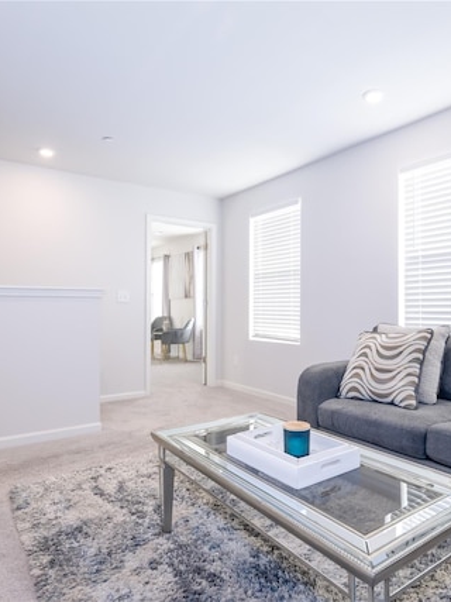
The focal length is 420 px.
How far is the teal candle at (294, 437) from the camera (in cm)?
152.2
